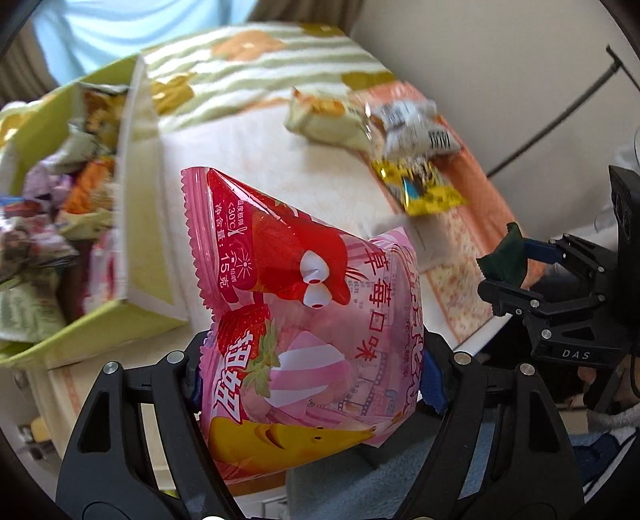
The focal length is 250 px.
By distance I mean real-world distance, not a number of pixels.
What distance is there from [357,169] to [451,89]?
70.8 cm

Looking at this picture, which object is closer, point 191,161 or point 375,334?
point 375,334

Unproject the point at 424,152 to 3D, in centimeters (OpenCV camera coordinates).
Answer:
(14.2, -13.0, 30.0)

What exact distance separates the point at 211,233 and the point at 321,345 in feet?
0.163

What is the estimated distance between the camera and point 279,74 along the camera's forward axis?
0.663 meters

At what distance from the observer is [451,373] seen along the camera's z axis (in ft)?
0.235

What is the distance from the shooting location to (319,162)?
312 millimetres

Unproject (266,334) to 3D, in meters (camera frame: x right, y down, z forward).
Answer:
(-0.016, 0.026, 0.069)

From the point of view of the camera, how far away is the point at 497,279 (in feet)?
0.637

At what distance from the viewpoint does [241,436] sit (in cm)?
5.6

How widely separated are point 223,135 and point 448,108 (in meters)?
0.804

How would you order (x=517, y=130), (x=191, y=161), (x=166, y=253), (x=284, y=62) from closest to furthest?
(x=166, y=253) < (x=191, y=161) < (x=517, y=130) < (x=284, y=62)

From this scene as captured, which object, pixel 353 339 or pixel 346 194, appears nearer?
pixel 353 339

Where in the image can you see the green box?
[136, 224]

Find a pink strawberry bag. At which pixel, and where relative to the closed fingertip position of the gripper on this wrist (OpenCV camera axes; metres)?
(304, 320), offset (-0.005, -0.013, -0.060)

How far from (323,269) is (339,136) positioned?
28.5 cm

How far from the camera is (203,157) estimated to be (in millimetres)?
282

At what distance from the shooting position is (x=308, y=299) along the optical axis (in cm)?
7.2

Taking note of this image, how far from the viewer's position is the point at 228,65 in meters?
0.645
